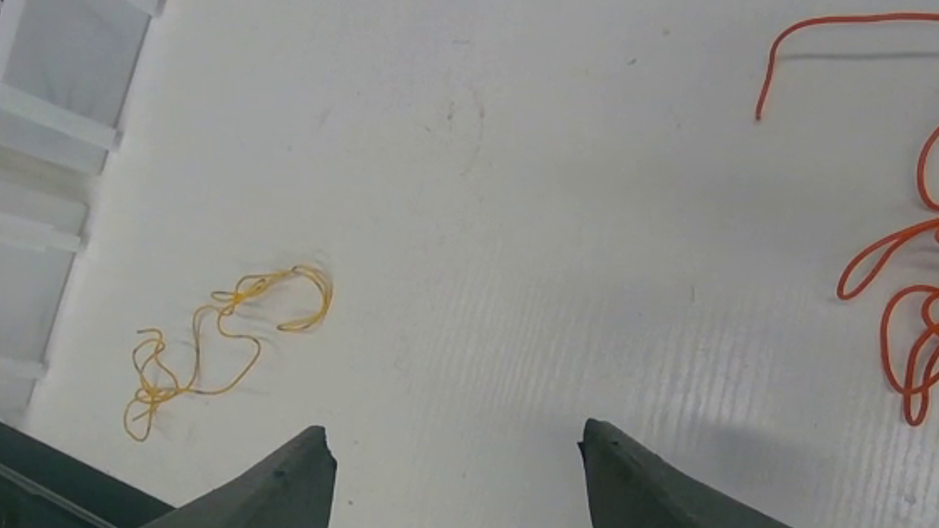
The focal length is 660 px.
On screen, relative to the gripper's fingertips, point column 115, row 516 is lower.
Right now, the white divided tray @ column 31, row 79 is 0.371 meters from the gripper tips.
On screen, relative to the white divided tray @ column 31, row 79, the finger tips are lower.
